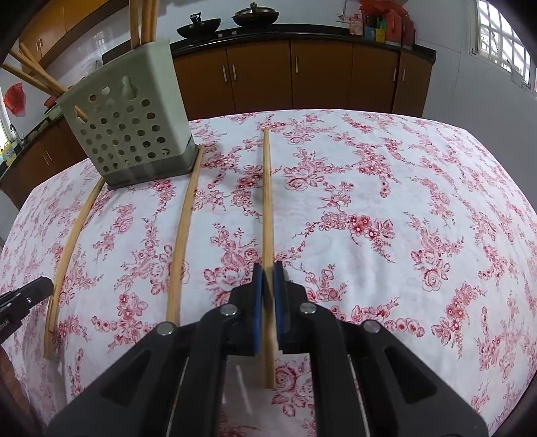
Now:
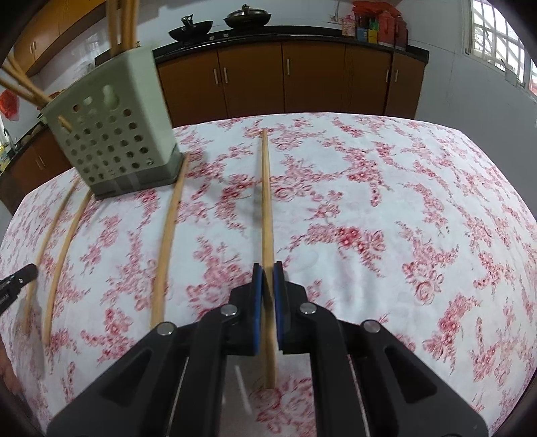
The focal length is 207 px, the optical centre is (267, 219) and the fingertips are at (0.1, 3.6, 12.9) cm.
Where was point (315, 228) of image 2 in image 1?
[328, 215]
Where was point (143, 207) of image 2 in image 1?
[158, 196]
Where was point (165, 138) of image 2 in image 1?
[181, 129]
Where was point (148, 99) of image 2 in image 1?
[166, 90]
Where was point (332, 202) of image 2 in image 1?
[344, 192]
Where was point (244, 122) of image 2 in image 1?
[257, 117]
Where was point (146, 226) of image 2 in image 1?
[161, 213]
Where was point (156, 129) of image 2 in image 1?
[174, 119]
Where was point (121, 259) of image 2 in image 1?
[136, 244]
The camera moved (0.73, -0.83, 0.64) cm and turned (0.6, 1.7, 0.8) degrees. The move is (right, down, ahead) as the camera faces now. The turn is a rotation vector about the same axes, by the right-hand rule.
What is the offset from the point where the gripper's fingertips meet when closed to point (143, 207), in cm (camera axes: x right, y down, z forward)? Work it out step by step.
Match in image 1: (158, 196)
Lens distortion: too large to triangulate
Depth by eye ≈ 18.0 cm
Right of the camera ≈ -12.5 cm
Down from the camera ≈ -1.2 cm
From the fingertips = (right, down, depth) - fingertips = (-12.5, -1.2, 18.0) - (0.1, 3.6, 12.9) = (-12.6, -4.8, 5.1) cm
Is that point where the fingertips would close? no
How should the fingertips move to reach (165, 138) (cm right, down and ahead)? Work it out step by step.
Match in image 1: (181, 129)
Lens distortion: too large to triangulate
Depth by eye ≈ 18.2 cm
Right of the camera ≈ -10.5 cm
Down from the camera ≈ -8.3 cm
From the fingertips = (right, down, depth) - fingertips = (-10.5, -8.3, 18.2) - (0.1, 3.6, 12.9) = (-10.6, -11.9, 5.3) cm
Is that point where the fingertips would close? no
